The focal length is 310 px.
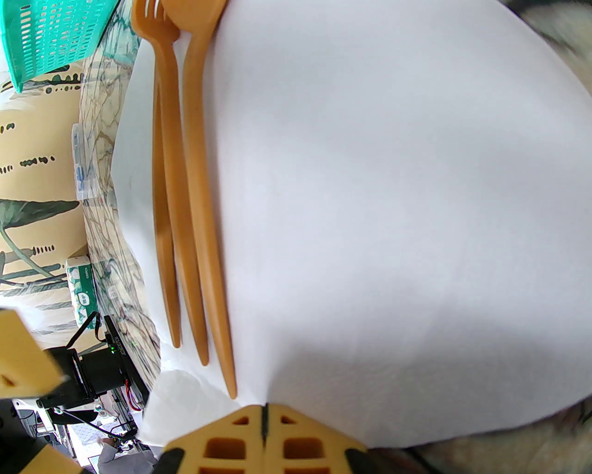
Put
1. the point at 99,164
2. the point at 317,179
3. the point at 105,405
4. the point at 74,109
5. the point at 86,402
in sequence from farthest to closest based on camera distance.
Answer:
1. the point at 74,109
2. the point at 105,405
3. the point at 86,402
4. the point at 99,164
5. the point at 317,179

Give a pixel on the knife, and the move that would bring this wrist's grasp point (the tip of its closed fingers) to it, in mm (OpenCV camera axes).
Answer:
[163,249], offset (-45, -45, 33)

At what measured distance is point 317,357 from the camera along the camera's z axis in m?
0.07

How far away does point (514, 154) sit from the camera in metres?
0.03

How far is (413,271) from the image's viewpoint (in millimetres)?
49

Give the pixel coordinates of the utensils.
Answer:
(184, 194)

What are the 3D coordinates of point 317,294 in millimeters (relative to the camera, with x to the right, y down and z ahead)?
(11, 12, 67)

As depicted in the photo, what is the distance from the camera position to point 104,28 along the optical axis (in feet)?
0.76

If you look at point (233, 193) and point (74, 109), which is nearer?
point (233, 193)

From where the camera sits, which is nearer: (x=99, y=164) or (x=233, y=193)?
(x=233, y=193)

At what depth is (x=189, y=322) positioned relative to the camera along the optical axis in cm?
12.6

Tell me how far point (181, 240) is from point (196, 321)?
3.2 centimetres

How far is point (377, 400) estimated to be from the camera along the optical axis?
58mm

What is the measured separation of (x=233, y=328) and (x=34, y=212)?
2.036 ft

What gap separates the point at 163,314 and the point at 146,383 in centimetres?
21.1

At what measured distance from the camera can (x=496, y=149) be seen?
0.03 m

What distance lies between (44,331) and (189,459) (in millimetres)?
738

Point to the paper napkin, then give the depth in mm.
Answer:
(370,184), 52 mm

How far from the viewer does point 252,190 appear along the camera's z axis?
0.08 metres

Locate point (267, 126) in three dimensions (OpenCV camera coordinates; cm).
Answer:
(0.0, -2.7, 6.9)
